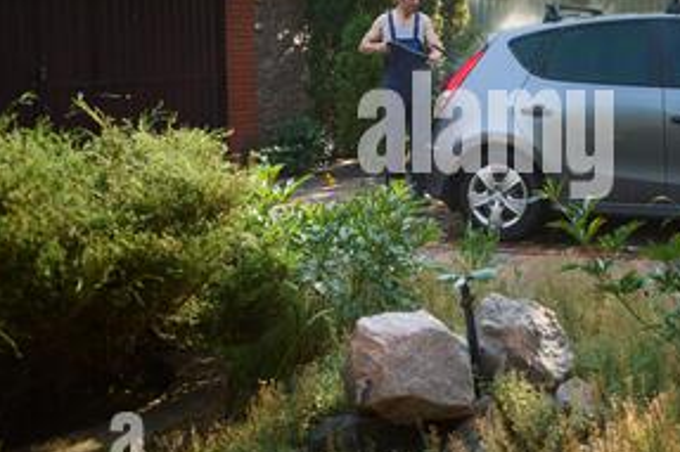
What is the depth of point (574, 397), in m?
3.97
